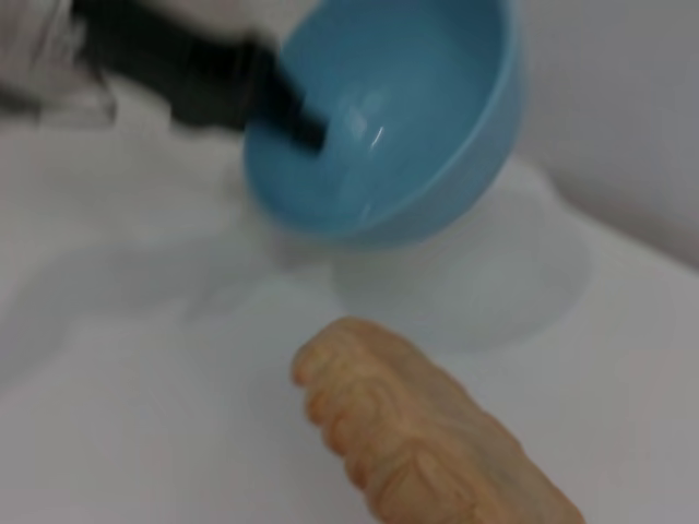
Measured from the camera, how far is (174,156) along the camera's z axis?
0.493 m

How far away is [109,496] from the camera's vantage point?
11.84 inches

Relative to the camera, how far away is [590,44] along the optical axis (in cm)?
40.3

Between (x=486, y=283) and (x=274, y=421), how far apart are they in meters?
0.140

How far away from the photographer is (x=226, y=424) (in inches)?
12.63

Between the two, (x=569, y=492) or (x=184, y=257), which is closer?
(x=569, y=492)

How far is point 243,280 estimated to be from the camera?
39.1 centimetres

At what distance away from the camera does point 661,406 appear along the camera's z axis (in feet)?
0.999

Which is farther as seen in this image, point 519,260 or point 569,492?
point 519,260

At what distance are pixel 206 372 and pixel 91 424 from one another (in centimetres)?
6.0

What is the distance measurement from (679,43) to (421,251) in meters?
0.177

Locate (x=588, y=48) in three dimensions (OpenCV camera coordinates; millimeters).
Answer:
(140, -131, 405)

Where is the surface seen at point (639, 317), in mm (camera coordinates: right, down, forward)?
(146, 28, 344)

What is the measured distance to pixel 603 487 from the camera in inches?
10.95

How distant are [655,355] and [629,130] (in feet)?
0.484

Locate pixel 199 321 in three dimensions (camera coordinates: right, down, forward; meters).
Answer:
(-0.088, 0.032, 0.371)

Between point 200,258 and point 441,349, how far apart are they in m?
0.164

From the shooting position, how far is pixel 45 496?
303 millimetres

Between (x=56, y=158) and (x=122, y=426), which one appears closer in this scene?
(x=122, y=426)

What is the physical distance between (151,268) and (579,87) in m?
0.290

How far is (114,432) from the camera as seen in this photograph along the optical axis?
324 millimetres
